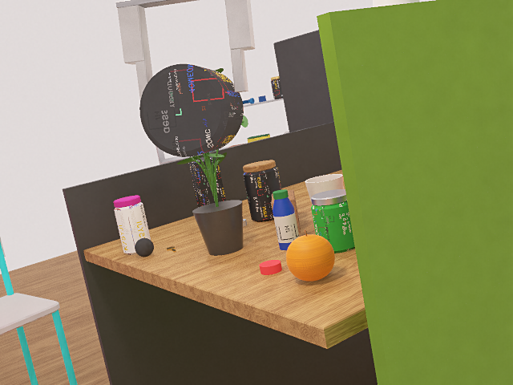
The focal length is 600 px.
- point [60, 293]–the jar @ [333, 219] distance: 354.9 centimeters
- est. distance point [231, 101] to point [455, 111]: 32.0 centimeters
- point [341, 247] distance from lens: 110.3 centimeters
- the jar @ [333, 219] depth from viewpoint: 109.5 centimeters
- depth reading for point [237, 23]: 58.4 centimeters
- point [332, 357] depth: 207.3 centimeters
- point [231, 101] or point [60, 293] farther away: point [60, 293]
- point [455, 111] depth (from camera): 74.8 centimeters
